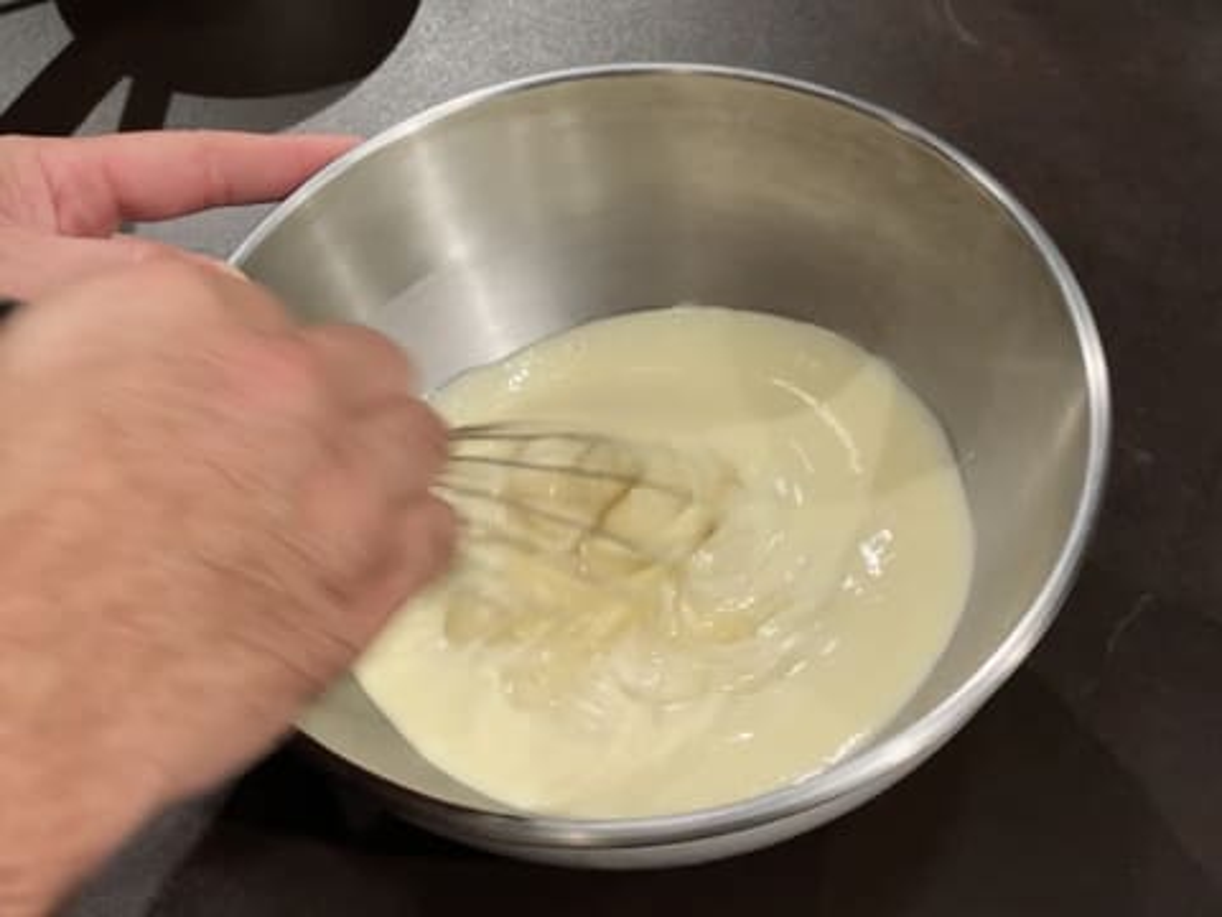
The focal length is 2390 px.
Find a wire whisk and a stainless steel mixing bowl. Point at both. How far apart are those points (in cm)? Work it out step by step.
Wire whisk: at (581, 497), depth ≈ 64.3 cm
Stainless steel mixing bowl: at (716, 235), depth ≈ 68.2 cm
Difference across the image ≈ 8.3 cm
Depth difference = 68.2 - 64.3 = 3.9 cm
Total distance = √(difference across the image² + depth difference²) = √(8.3² + 3.9²) = 9.2 cm
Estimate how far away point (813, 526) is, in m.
0.641
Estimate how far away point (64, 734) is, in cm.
45.1
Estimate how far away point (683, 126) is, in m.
0.650
